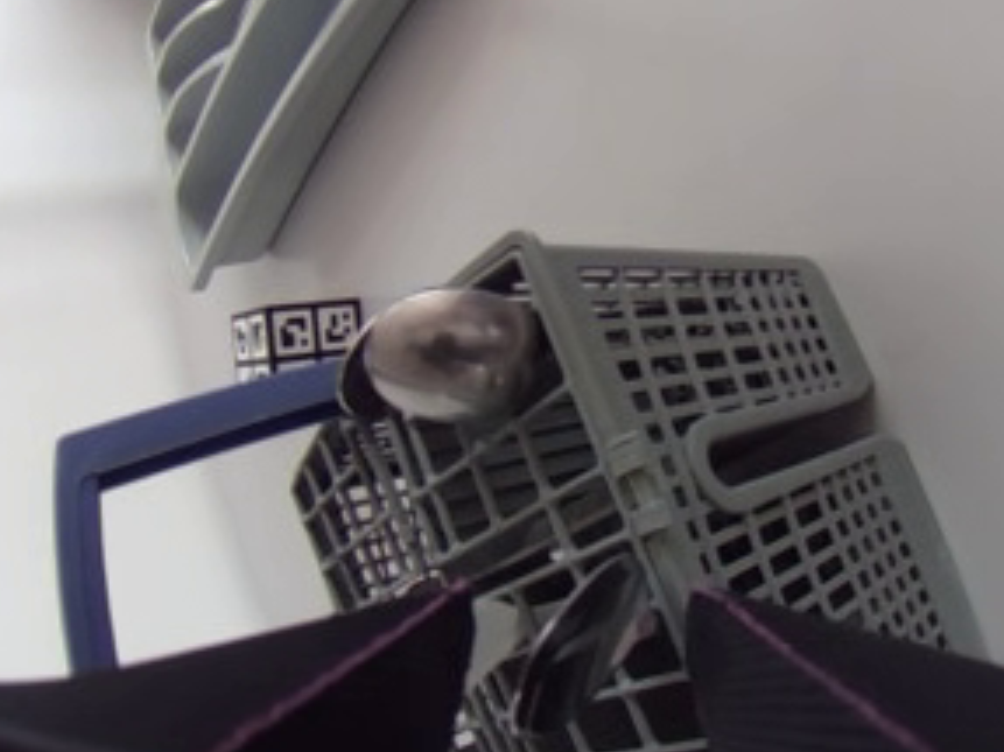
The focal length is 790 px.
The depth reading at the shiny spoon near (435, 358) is 6 inches.
